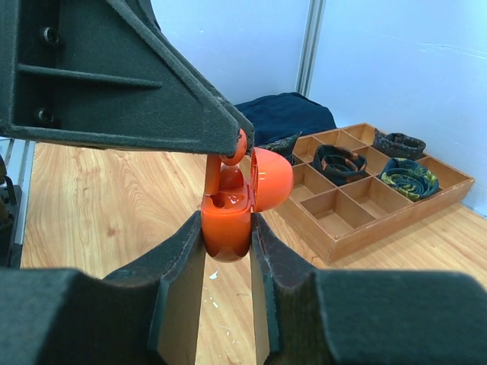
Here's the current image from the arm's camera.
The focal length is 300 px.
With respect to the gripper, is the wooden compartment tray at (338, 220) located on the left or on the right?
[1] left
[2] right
2
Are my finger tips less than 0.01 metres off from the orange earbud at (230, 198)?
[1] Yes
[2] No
2
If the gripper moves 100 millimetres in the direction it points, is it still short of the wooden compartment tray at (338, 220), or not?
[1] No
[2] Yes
2
